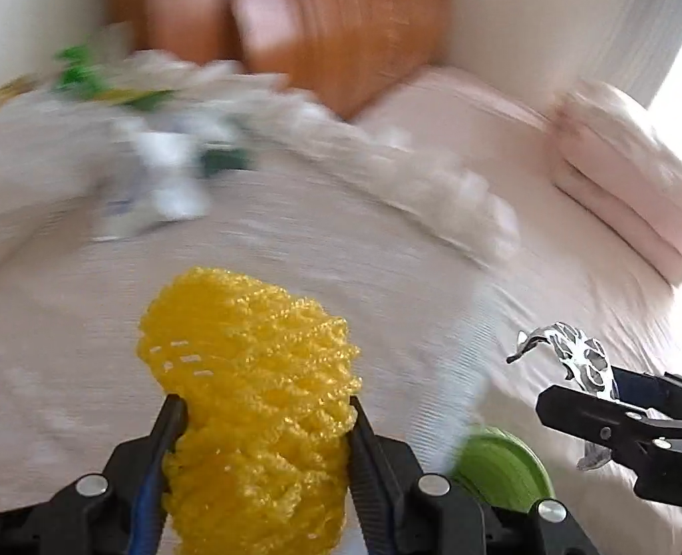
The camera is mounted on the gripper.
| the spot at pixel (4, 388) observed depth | 0.172 metres |
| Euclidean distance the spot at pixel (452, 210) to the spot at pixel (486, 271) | 0.060 metres |
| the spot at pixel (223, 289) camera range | 0.109 metres |
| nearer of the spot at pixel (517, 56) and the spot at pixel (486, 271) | the spot at pixel (486, 271) |
